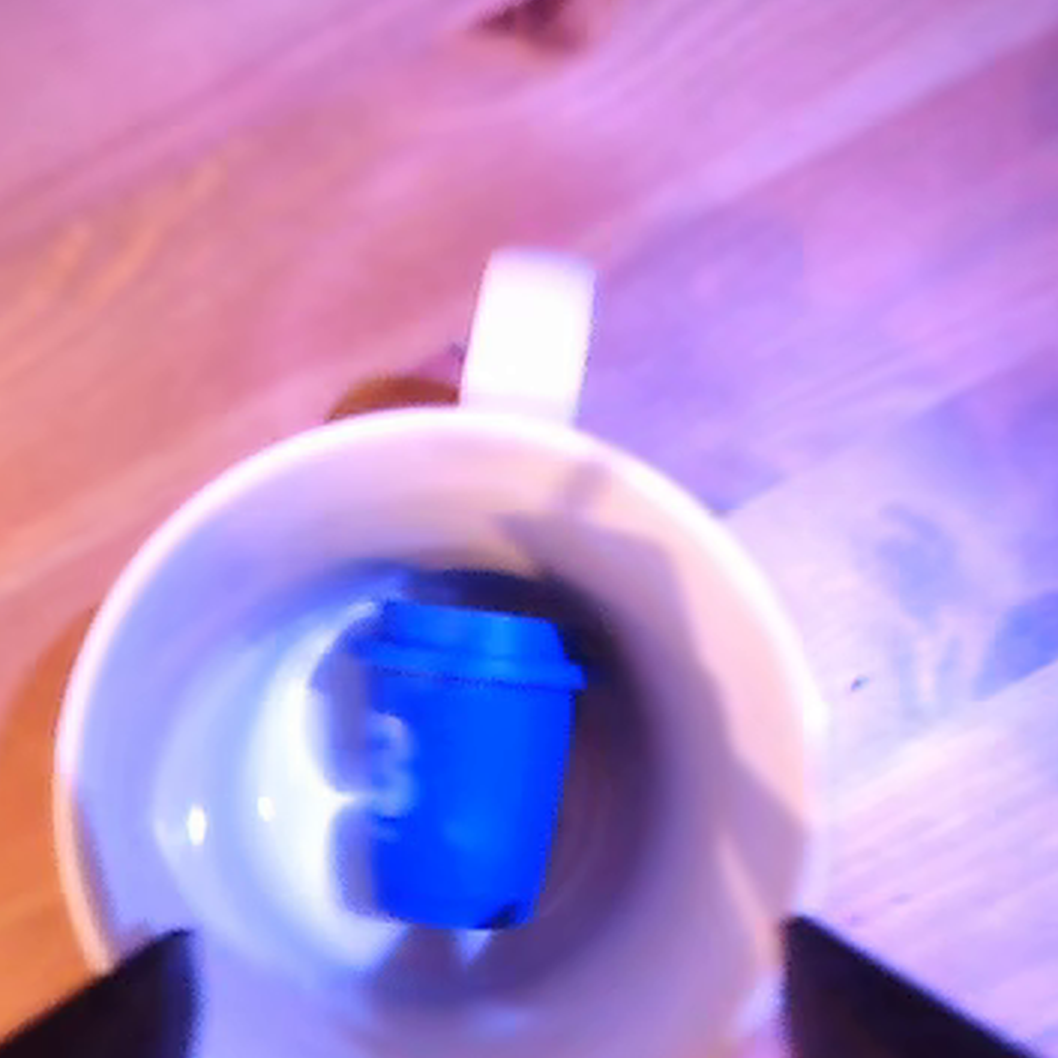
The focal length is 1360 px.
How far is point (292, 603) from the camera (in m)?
0.196
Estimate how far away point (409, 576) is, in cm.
20.2
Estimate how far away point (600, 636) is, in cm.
19.6
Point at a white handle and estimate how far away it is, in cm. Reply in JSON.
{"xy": [534, 295], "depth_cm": 16.3}
